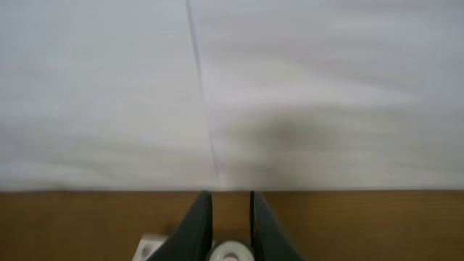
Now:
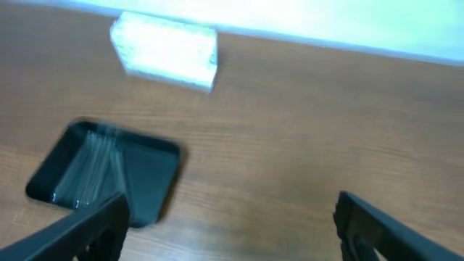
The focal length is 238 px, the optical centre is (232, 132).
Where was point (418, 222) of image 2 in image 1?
out of view
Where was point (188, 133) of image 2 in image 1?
out of view
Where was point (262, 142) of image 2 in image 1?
out of view
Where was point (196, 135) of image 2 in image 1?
out of view
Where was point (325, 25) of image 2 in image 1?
[375, 174]
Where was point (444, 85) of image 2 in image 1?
out of view
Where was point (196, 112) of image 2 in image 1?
out of view
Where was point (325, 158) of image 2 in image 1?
out of view
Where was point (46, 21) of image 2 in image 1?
[52, 217]
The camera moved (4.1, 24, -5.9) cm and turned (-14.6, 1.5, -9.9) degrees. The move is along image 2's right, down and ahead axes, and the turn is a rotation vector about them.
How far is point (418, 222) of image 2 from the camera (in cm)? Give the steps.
Same point in image 1: out of view, so can't triangulate
Estimated depth ≈ 35.3 cm
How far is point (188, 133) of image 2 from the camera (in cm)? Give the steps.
Same point in image 1: out of view, so can't triangulate
Estimated depth ≈ 41.0 cm
